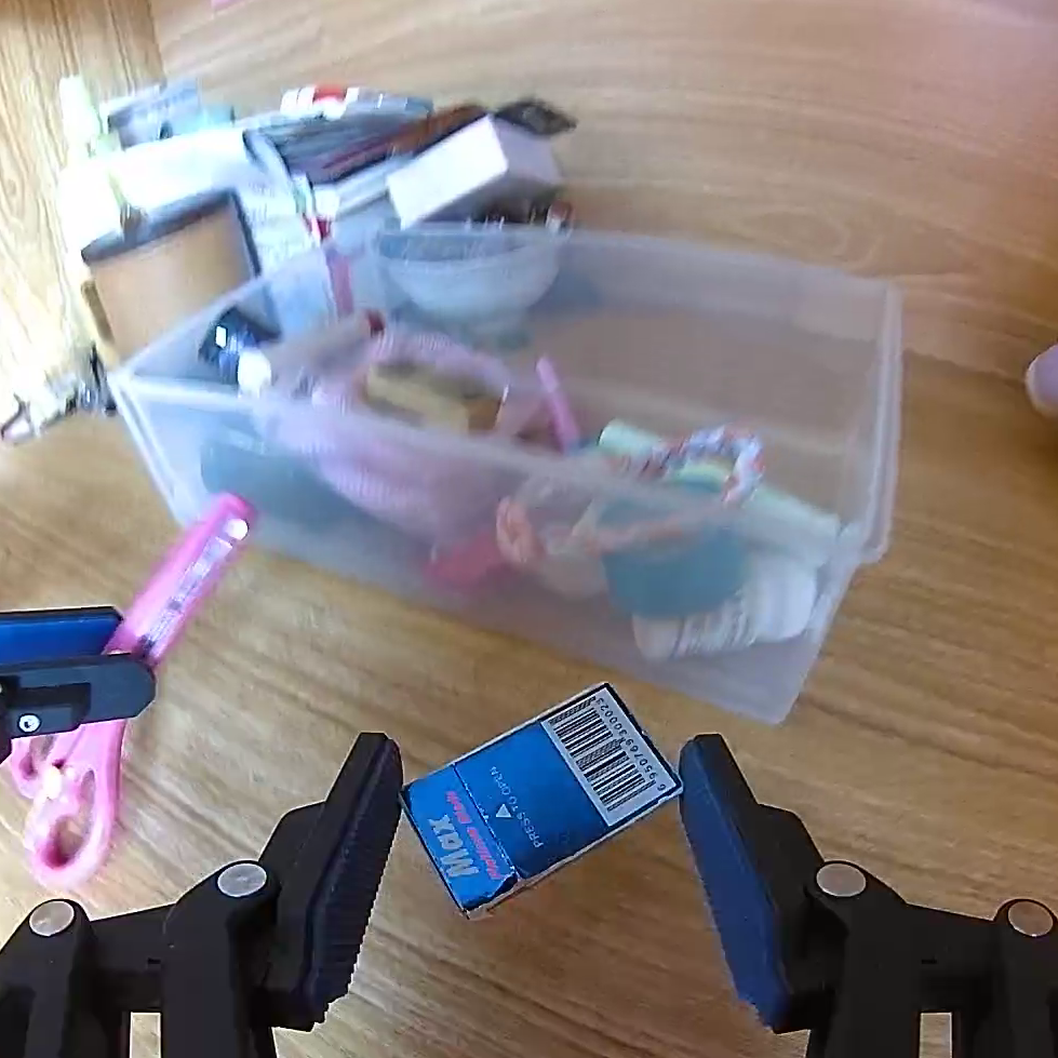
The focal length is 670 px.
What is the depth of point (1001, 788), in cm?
15.2
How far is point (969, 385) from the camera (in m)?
0.297
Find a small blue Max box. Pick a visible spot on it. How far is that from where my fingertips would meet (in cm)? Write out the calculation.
Where the fingertips would meet: pixel (540, 772), depth ≈ 12.9 cm
Small blue Max box: pixel (541, 799), depth ≈ 11.7 cm
Forward = object depth - fingertip depth = 11.7 - 12.9 = -1.2 cm
Right of the fingertips ≈ 0.0 cm
Down from the fingertips ≈ 0.2 cm
Distance = √(forward² + right² + down²) = √((-1.2)² + 0.0² + 0.2²) = 1.2 cm
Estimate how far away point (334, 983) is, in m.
0.073
